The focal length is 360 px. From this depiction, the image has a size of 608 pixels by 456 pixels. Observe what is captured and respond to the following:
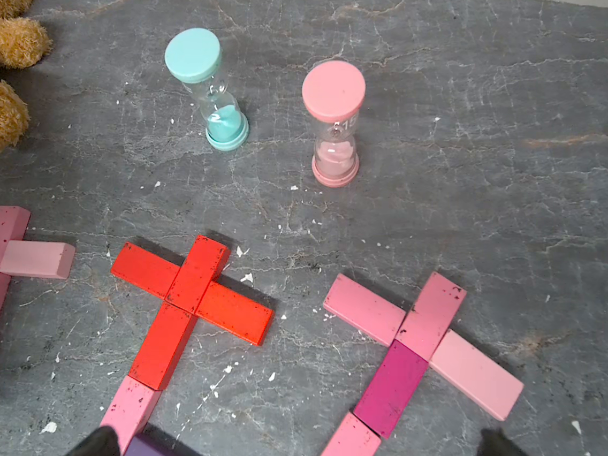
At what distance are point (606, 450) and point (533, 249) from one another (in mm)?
138

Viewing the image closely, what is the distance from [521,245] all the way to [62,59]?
1.723 feet

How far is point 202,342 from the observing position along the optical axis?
0.984 feet

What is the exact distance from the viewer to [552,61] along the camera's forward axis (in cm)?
35.6

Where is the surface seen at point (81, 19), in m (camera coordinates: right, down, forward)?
(-0.276, -0.241, 0.454)

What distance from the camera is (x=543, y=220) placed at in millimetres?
304

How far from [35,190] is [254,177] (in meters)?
0.230

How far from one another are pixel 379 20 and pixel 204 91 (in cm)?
21.9

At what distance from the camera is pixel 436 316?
273mm

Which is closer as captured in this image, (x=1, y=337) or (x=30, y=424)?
(x=30, y=424)

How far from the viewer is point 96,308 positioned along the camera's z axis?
321 mm

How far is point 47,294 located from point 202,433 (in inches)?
7.54

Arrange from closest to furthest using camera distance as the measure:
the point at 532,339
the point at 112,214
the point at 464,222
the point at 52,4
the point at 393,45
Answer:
the point at 532,339 → the point at 464,222 → the point at 112,214 → the point at 393,45 → the point at 52,4

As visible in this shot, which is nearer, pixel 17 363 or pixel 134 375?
pixel 134 375

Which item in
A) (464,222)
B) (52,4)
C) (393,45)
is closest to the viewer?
(464,222)

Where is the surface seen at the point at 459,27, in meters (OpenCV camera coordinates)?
(0.163, -0.195, 0.383)

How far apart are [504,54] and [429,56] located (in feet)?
0.239

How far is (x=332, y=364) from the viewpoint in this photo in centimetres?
28.3

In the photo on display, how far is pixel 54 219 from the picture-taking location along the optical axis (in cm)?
35.8

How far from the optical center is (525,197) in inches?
12.31

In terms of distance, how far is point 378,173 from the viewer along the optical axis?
1.103 ft

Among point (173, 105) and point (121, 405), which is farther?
point (173, 105)

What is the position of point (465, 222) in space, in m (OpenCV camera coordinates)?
(0.139, -0.004, 0.311)
